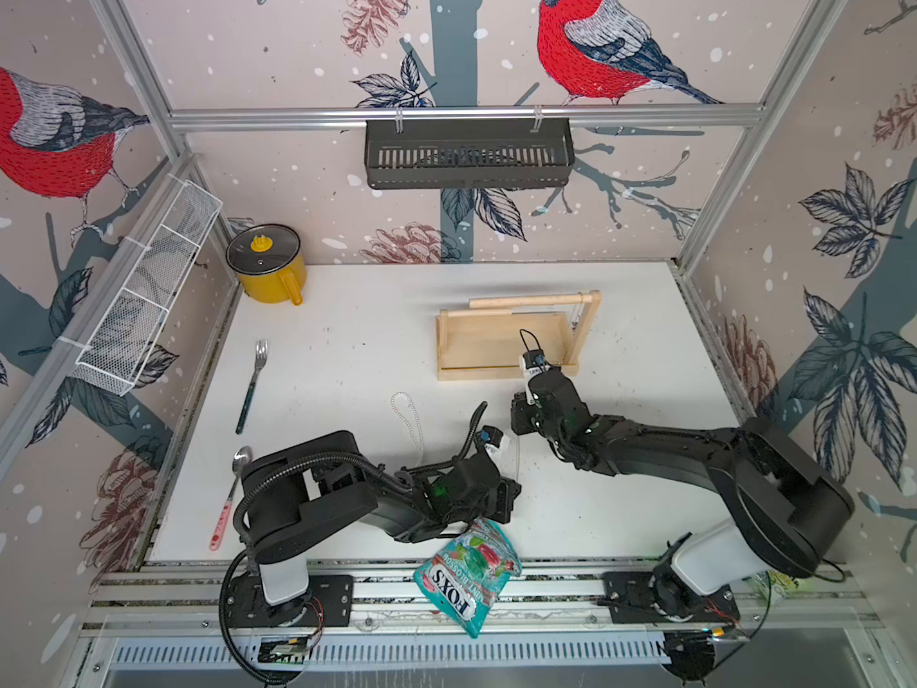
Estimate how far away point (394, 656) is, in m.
0.706
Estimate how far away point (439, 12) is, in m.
0.833
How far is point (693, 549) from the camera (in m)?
0.607
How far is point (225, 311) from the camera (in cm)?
120.4
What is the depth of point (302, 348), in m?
1.066
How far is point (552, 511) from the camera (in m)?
0.843
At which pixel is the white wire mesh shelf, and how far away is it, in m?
(117, 351), 0.801 m
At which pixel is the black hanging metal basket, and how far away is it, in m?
(428, 154), 1.077 m
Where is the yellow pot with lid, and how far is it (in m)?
(269, 262), 1.077 m
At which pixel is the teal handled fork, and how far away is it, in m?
(262, 346), 1.055 m
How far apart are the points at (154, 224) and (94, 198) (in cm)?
9.4
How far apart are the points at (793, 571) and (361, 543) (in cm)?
62.8
